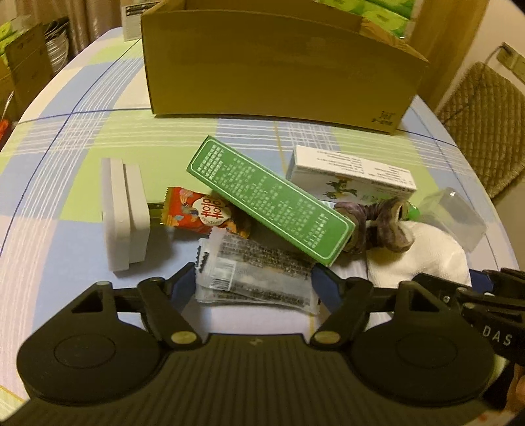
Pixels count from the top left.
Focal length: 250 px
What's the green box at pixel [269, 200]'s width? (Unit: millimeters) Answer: Approximately 29 mm.
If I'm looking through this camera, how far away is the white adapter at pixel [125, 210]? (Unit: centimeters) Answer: The white adapter at pixel [125, 210] sits about 12.0 cm away.
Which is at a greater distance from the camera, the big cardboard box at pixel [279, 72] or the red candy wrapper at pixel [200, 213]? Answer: That's the big cardboard box.
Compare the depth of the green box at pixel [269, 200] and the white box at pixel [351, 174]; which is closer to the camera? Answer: It looks like the green box is nearer.
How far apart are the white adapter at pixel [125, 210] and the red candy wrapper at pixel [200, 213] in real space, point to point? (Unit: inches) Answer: The distance is about 2.4 in.
